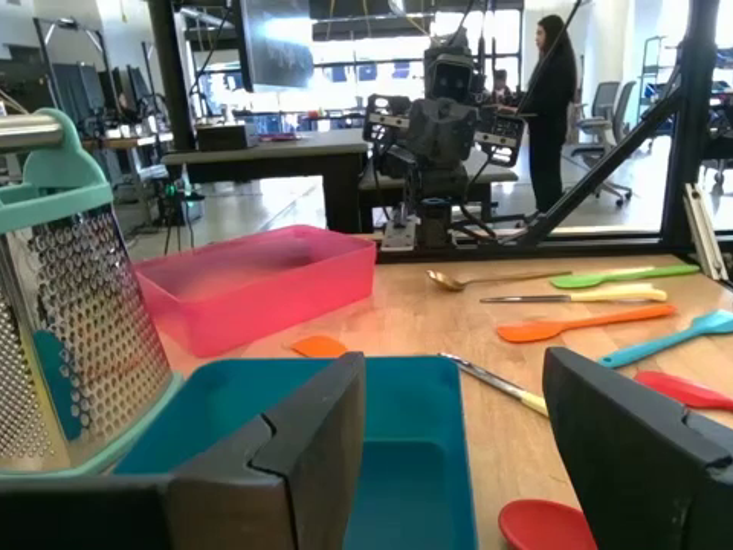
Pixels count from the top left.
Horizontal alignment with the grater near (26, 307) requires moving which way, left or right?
left
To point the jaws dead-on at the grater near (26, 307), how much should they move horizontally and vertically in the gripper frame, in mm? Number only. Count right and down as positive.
(-253, 69)
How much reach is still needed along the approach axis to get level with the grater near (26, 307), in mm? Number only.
192
